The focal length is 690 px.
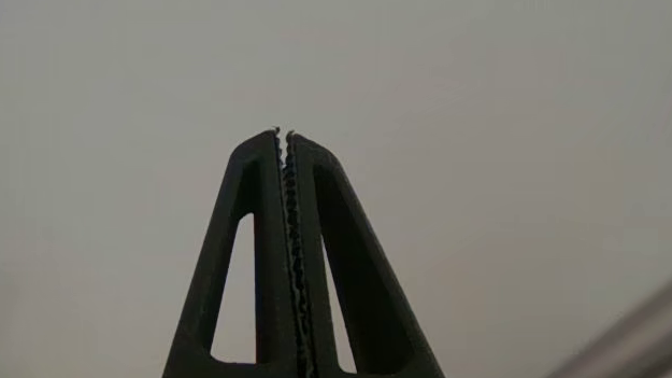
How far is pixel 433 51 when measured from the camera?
0.337 meters

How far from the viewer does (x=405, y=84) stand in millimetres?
350

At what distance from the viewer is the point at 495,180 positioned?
43.9 centimetres

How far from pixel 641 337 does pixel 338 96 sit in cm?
47.2

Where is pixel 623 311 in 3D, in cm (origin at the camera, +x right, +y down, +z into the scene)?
(24.5, 10.7, 65.4)

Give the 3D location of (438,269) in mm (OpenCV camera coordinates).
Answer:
(71, 58, 519)

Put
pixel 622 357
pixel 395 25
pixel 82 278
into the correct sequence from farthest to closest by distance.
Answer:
pixel 622 357 → pixel 82 278 → pixel 395 25

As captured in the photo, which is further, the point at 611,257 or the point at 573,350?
the point at 573,350

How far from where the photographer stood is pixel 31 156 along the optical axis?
0.313 meters

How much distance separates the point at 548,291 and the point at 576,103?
23.3cm

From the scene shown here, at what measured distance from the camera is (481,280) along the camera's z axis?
21.53 inches

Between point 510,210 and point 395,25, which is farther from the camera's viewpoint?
point 510,210

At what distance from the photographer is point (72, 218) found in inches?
14.00

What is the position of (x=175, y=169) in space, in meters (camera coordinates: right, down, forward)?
(-0.083, -0.010, 0.347)

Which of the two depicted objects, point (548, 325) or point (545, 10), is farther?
point (548, 325)

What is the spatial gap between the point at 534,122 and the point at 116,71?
0.757 feet

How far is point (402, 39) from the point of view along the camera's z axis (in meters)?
0.326

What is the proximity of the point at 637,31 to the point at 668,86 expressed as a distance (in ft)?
0.183

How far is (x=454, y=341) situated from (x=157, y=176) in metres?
0.376

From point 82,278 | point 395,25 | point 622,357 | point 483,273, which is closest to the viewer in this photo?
point 395,25

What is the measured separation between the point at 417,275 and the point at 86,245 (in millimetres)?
245

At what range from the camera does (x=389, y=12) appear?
1.021 feet

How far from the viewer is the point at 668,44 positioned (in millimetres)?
381
